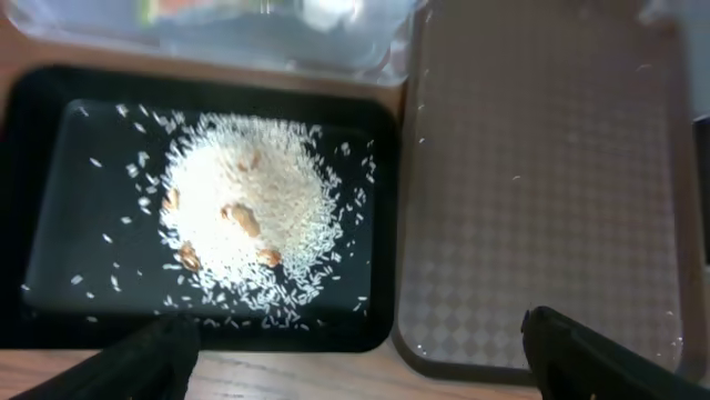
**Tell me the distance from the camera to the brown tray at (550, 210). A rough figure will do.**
about 33 centimetres

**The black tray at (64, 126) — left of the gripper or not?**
yes

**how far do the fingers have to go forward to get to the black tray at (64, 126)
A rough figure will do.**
about 20 centimetres

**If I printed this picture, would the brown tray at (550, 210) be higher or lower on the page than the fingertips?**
higher

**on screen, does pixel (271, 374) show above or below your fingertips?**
below

